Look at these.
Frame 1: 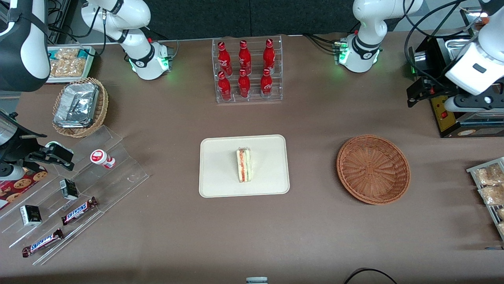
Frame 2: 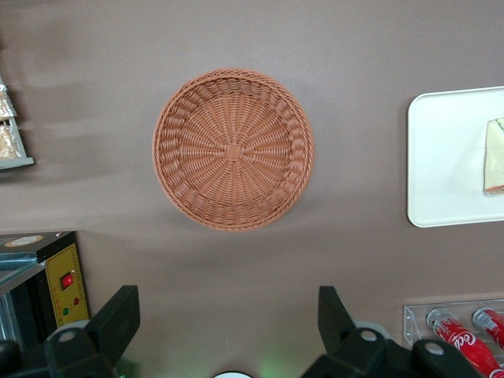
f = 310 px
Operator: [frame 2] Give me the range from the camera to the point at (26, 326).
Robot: 20.3 in
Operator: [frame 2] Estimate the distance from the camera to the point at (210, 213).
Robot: 23.5 in
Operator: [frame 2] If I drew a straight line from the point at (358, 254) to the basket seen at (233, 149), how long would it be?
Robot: 13.5 in
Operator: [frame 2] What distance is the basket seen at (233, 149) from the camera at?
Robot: 23.4 in
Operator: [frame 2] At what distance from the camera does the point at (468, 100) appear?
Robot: 23.0 in
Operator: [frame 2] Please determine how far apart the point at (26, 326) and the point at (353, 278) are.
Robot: 24.4 in
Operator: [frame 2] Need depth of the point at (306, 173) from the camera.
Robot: 21.9 in
